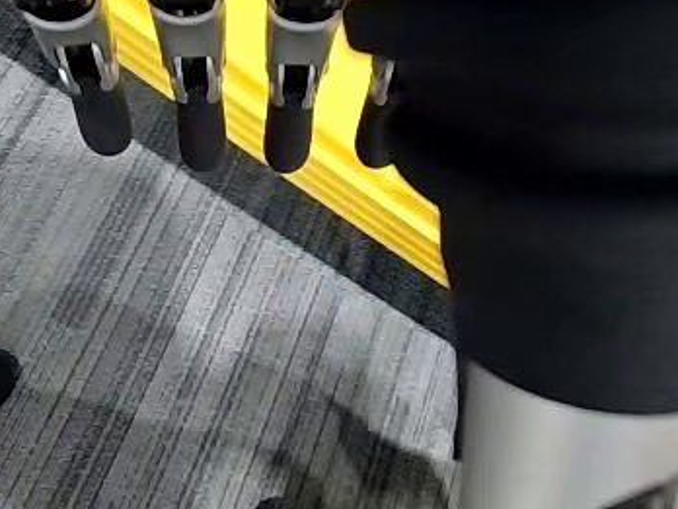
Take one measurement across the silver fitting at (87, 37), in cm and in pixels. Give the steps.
Actual span ≈ 1.5 cm
Opposite edges: (47, 57), (109, 27)
Span in pixels = sqrt((109 - 47)^2 + (57 - 27)^2) = 69 px
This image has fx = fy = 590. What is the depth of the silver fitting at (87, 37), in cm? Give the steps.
Distance from the camera = focal length * actual span / span in pixels = 590 * 1.5 / 69 = 12.8 cm
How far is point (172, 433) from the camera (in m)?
0.640
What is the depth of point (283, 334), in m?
0.697
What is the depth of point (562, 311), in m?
0.065
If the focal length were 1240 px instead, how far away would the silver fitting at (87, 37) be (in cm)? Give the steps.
Distance from the camera = focal length * actual span / span in pixels = 1240 * 1.5 / 69 = 27.0 cm
